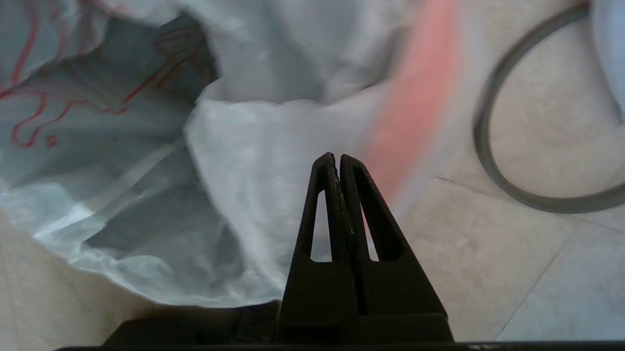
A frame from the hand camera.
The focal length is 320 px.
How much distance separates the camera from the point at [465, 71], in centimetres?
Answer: ~37.9 centimetres.
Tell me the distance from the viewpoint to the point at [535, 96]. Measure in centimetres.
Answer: ~38.0 centimetres.
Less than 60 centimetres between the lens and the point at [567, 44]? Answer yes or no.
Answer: Yes.
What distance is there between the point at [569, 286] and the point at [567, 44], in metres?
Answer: ~0.354 metres.
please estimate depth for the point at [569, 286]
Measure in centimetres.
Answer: ~47.2 centimetres.
